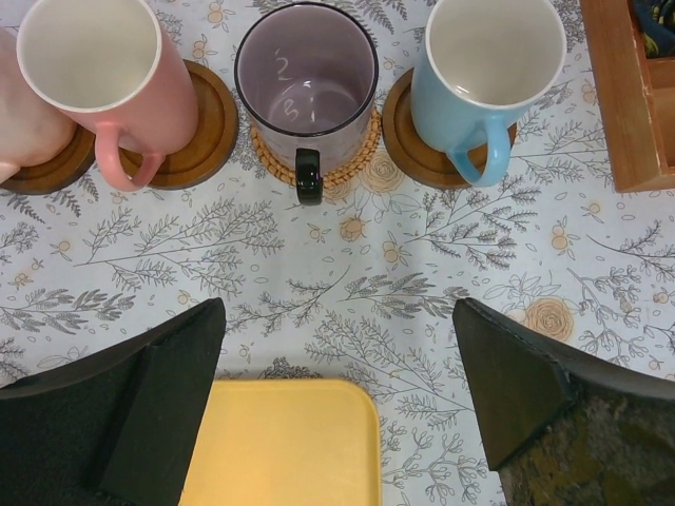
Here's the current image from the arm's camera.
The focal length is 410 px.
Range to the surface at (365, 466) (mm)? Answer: That's 310 mm.
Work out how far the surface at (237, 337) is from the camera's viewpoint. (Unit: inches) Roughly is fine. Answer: That's 13 in.
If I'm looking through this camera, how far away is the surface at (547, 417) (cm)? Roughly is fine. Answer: It's about 8 cm away.
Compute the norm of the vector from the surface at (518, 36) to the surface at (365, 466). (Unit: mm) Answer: Close to 317 mm.
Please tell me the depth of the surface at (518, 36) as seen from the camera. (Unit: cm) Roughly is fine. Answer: 26 cm.
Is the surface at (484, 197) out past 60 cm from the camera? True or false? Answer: false
